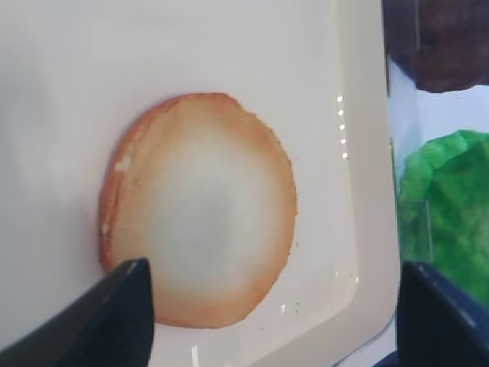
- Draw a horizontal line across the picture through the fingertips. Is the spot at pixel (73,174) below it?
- nope
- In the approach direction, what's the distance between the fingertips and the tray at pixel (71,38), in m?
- 0.080 m
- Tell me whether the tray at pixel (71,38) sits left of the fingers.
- yep
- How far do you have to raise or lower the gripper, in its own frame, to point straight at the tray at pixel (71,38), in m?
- up: 0.048 m
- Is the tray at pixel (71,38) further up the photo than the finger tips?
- yep
